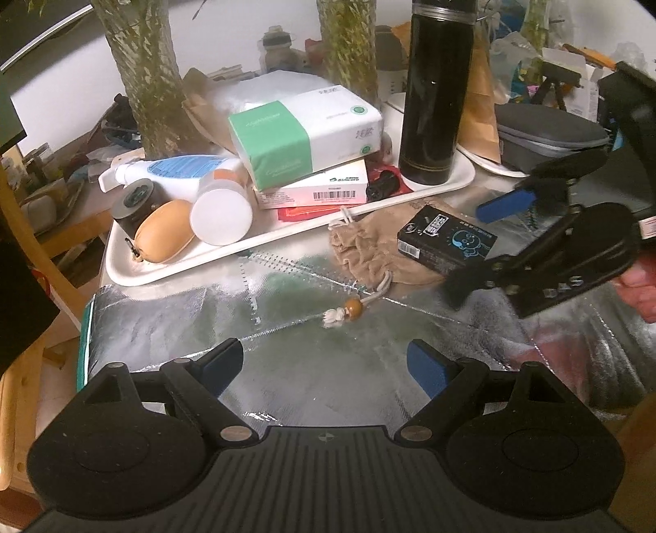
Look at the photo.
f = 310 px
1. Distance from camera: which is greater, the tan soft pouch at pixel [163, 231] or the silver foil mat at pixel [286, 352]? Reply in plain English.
Ranking the tan soft pouch at pixel [163, 231] and the silver foil mat at pixel [286, 352] by depth, the farther comes out as the tan soft pouch.
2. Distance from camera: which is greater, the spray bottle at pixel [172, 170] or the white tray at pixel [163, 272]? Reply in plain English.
Ranking the spray bottle at pixel [172, 170] and the white tray at pixel [163, 272] by depth, the farther comes out as the spray bottle.
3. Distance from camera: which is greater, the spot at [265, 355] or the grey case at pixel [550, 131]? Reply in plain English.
Ranking the spot at [265, 355] and the grey case at pixel [550, 131] by depth, the farther comes out as the grey case at pixel [550, 131].
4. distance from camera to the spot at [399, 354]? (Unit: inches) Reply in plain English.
Measured from the camera, the spot at [399, 354] is 8.0in away.
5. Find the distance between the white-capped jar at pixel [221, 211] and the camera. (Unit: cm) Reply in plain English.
The z-distance from the camera to the white-capped jar at pixel [221, 211] is 23.6cm.
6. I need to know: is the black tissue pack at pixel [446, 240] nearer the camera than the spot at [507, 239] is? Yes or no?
Yes
